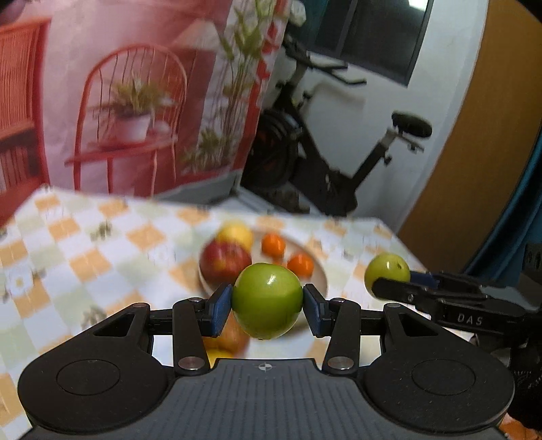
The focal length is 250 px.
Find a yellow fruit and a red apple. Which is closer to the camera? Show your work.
Yellow fruit: pixel (237, 233), depth ≈ 35.7 cm
Red apple: pixel (223, 260), depth ≈ 30.1 cm
Depths: 30.1 < 35.7
Closer to the camera: red apple
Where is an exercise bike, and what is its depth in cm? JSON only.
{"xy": [275, 162], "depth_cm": 137.8}
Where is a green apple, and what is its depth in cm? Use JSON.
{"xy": [268, 292], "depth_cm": 12.8}
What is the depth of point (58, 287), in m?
0.241
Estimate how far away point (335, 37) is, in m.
1.267
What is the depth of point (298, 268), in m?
0.366
